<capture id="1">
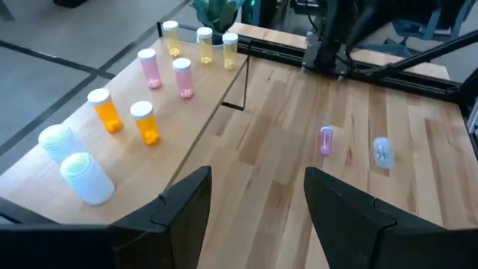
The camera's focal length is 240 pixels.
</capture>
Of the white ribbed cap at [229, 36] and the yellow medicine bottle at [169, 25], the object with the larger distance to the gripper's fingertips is the yellow medicine bottle.
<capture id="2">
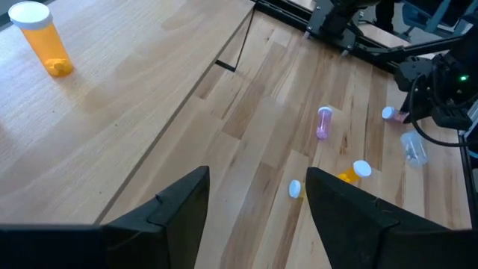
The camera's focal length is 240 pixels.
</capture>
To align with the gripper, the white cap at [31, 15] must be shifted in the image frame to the right.
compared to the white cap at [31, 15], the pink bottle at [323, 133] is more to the right in this shot.
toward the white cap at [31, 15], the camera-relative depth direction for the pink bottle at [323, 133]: closer
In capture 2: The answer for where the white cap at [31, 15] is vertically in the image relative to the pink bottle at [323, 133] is up.
